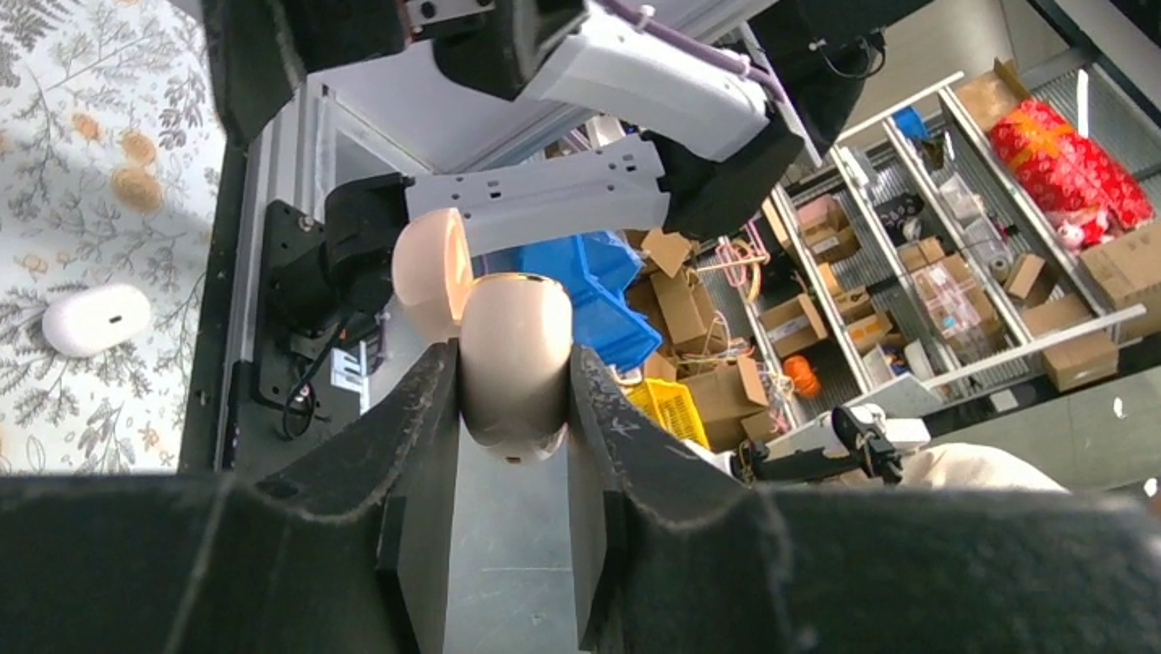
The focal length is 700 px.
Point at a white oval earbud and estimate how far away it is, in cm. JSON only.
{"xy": [519, 312], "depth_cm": 13.2}
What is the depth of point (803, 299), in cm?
386.5
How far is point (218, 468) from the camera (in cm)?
48.0
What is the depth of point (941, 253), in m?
3.58
